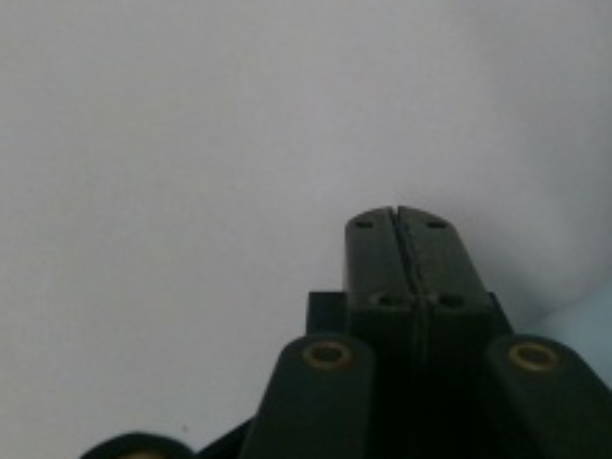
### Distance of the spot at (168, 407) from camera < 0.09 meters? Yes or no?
No

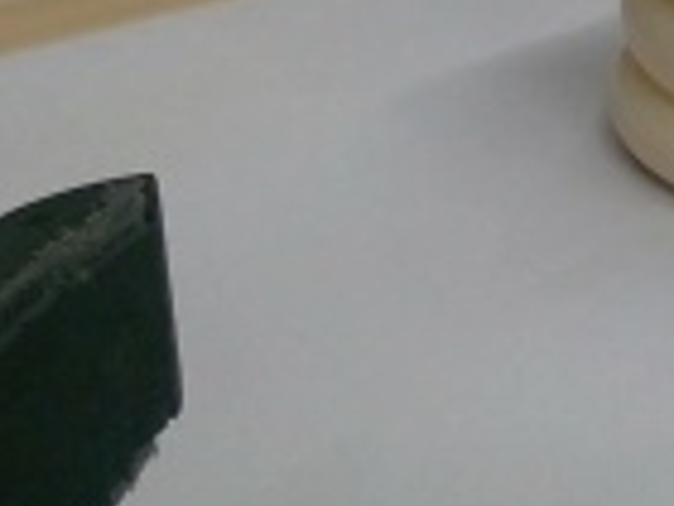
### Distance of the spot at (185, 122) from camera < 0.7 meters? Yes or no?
Yes

